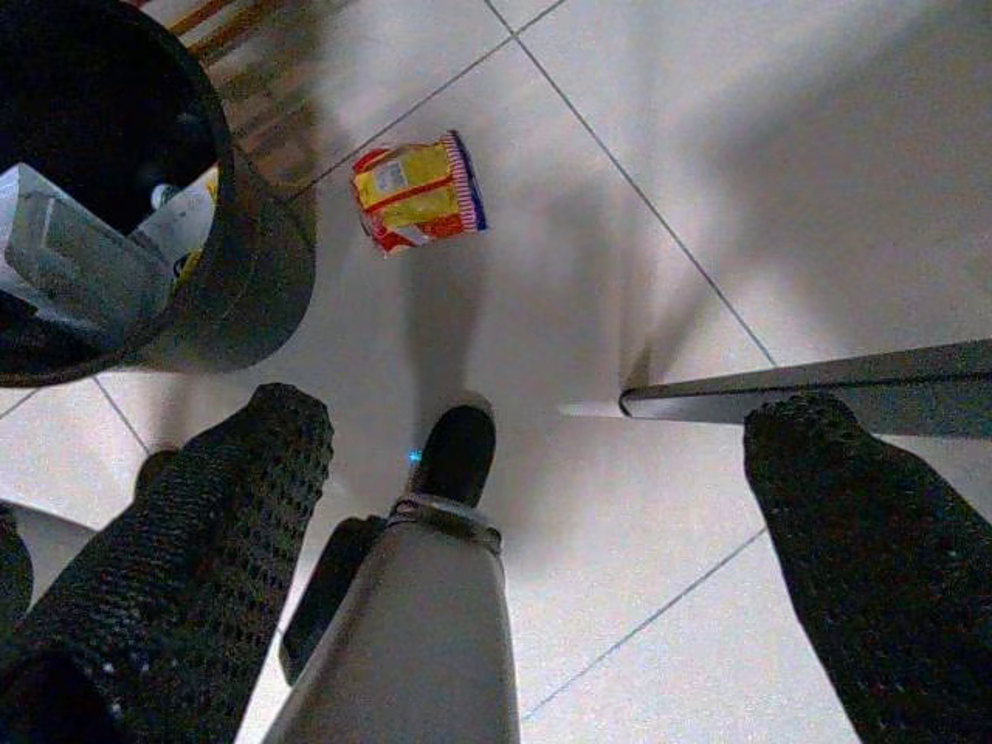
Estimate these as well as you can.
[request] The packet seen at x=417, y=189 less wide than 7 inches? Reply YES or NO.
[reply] YES
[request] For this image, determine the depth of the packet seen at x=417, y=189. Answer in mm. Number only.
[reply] 587
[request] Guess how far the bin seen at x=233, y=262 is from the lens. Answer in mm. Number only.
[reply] 413
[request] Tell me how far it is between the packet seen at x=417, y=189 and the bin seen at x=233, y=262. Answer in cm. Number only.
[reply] 22.2
